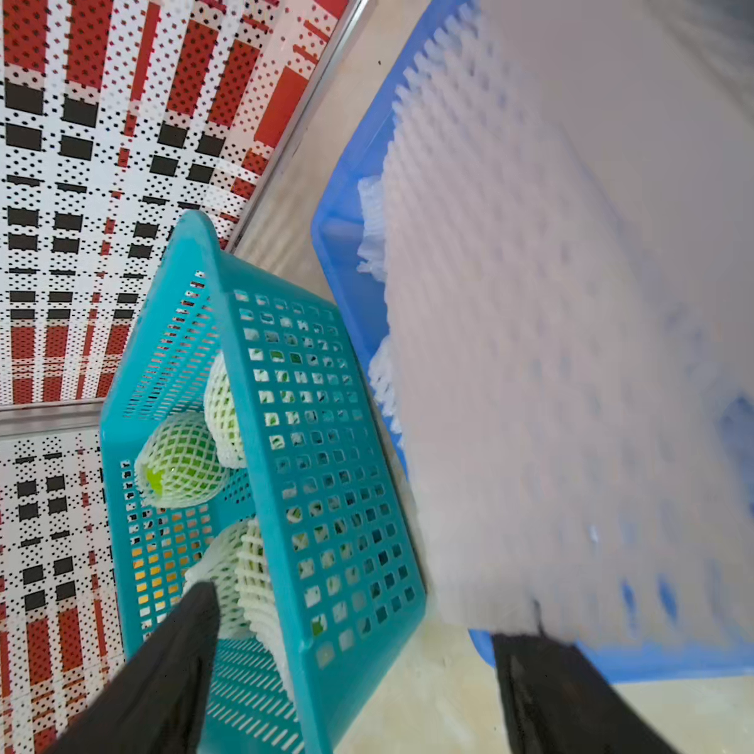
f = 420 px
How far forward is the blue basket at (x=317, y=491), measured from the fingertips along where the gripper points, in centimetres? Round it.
9 cm
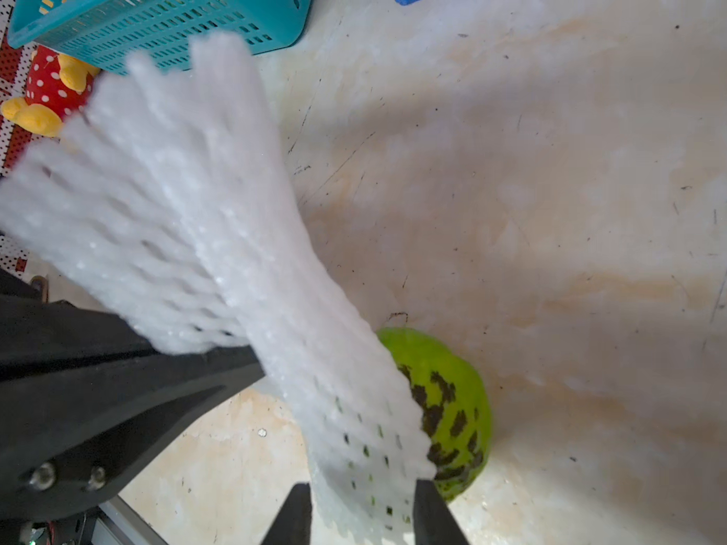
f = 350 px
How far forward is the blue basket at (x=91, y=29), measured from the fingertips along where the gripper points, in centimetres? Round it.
30 cm
